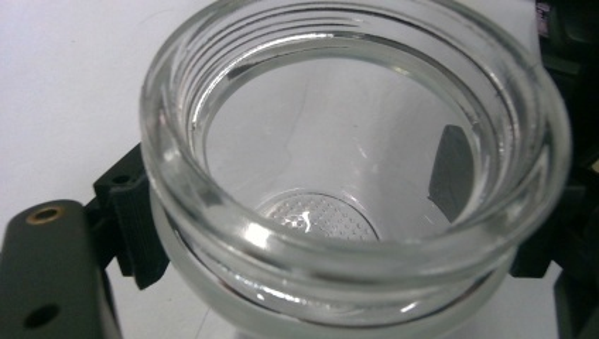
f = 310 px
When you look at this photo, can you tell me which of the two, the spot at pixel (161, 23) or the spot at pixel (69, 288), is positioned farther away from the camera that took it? spot at pixel (161, 23)
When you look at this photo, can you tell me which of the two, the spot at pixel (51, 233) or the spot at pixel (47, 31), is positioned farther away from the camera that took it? spot at pixel (47, 31)
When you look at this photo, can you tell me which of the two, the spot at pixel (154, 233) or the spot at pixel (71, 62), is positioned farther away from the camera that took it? spot at pixel (71, 62)
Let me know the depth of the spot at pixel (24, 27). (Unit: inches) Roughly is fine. 10
